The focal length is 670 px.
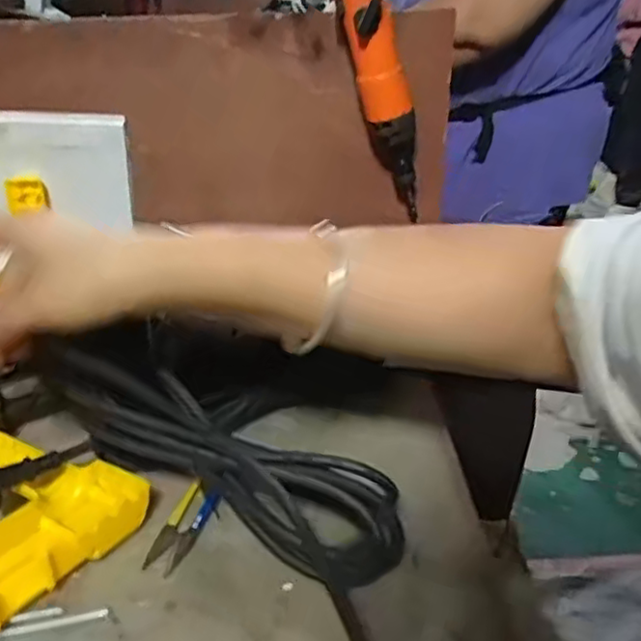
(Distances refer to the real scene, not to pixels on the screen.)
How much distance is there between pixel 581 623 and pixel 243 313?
1244 mm

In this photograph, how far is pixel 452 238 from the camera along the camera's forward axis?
36.0cm

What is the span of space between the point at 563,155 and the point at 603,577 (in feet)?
2.744

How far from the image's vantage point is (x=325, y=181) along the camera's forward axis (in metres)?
0.610

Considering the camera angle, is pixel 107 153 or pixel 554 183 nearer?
pixel 107 153

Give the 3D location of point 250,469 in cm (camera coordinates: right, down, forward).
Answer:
(-4.1, 8.7, 39.5)

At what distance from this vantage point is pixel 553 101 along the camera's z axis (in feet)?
3.615

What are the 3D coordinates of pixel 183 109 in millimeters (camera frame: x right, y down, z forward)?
(-119, -184, 579)

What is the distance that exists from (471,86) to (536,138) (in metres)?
0.145

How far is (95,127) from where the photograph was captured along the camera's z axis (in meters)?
0.568

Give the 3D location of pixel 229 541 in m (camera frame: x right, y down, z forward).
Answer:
(-0.055, 0.133, 0.409)

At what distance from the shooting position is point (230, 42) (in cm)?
54.8

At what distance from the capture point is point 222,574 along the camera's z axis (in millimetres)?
389

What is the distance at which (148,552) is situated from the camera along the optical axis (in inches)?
15.85

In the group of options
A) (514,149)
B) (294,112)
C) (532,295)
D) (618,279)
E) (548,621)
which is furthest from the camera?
(548,621)

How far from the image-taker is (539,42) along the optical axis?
1.042 m

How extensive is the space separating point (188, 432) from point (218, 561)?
7.6 cm

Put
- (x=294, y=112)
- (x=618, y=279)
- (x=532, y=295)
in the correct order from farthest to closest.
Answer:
(x=294, y=112) > (x=532, y=295) > (x=618, y=279)

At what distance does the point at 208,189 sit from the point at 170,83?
98mm

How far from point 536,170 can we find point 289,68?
2.444 ft

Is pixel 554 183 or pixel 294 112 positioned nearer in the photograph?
pixel 294 112

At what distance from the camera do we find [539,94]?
1093 mm

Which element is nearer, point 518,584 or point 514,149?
point 514,149
